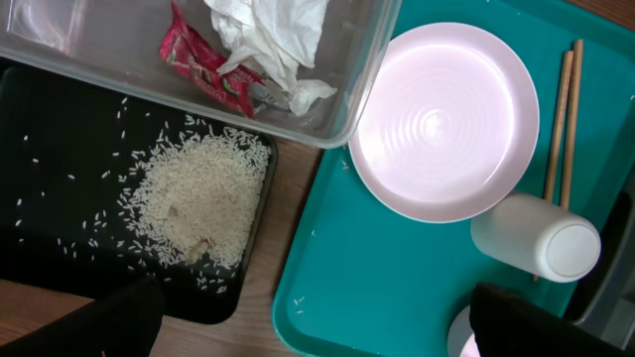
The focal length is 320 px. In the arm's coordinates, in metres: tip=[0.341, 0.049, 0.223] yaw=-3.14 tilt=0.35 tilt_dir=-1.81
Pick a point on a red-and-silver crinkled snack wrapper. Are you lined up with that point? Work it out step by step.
Red-and-silver crinkled snack wrapper: at (189, 55)
Where the gripper would land: (298, 187)
Offset right in the picture ≈ -0.085 m
Offset up in the picture ≈ 0.111 m
Picture right, in the arm's axes = (cos(yaw), sin(yaw)) = (cos(-3.14), sin(-3.14)) = (-1.000, -0.002)
Picture up, in the arm's axes = (-sin(yaw), cos(yaw)) = (0.002, -1.000)
Move = offset right * picture right + offset up * picture up = -0.085 * (-1.000, -0.002) + 0.111 * (0.002, -1.000) = (0.085, -0.111) m
Target = tip + move = (0.341, 0.049) + (0.085, -0.111) = (0.426, -0.062) m
Distance to move = sqrt(0.085^2 + (-0.111)^2) = 0.140 m
Lined up (within 0.02 m)? 0.140 >= 0.02, so no
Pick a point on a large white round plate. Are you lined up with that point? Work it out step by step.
Large white round plate: at (444, 139)
Where the gripper would land: (298, 187)
Offset right in the picture ≈ 0.145 m
Offset up in the picture ≈ 0.049 m
Picture right, in the arm's axes = (cos(yaw), sin(yaw)) = (cos(-3.14), sin(-3.14)) = (-1.000, -0.002)
Picture up, in the arm's axes = (-sin(yaw), cos(yaw)) = (0.002, -1.000)
Move = offset right * picture right + offset up * picture up = 0.145 * (-1.000, -0.002) + 0.049 * (0.002, -1.000) = (-0.145, -0.049) m
Target = tip + move = (0.341, 0.049) + (-0.145, -0.049) = (0.196, 0.000) m
Distance to move = sqrt((-0.145)^2 + (-0.049)^2) = 0.153 m
Lined up (within 0.02 m)? 0.153 >= 0.02, so no
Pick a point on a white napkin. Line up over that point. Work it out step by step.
White napkin: at (270, 29)
Where the gripper would land: (298, 187)
Offset right in the picture ≈ -0.023 m
Offset up in the picture ≈ 0.132 m
Picture right, in the arm's axes = (cos(yaw), sin(yaw)) = (cos(-3.14), sin(-3.14)) = (-1.000, -0.002)
Picture up, in the arm's axes = (-sin(yaw), cos(yaw)) = (0.002, -1.000)
Move = offset right * picture right + offset up * picture up = -0.023 * (-1.000, -0.002) + 0.132 * (0.002, -1.000) = (0.023, -0.132) m
Target = tip + move = (0.341, 0.049) + (0.023, -0.132) = (0.364, -0.083) m
Distance to move = sqrt(0.023^2 + (-0.132)^2) = 0.134 m
Lined up already (within 0.02 m)? 0.134 >= 0.02, so no
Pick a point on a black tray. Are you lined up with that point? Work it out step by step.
Black tray: at (61, 110)
Where the gripper would land: (298, 187)
Offset right in the picture ≈ -0.218 m
Offset up in the picture ≈ 0.072 m
Picture right, in the arm's axes = (cos(yaw), sin(yaw)) = (cos(-3.14), sin(-3.14)) = (-1.000, -0.002)
Picture up, in the arm's axes = (-sin(yaw), cos(yaw)) = (0.002, -1.000)
Move = offset right * picture right + offset up * picture up = -0.218 * (-1.000, -0.002) + 0.072 * (0.002, -1.000) = (0.218, -0.072) m
Target = tip + move = (0.341, 0.049) + (0.218, -0.072) = (0.559, -0.023) m
Distance to move = sqrt(0.218^2 + (-0.072)^2) = 0.230 m
Lined up (within 0.02 m)? 0.230 >= 0.02, so no
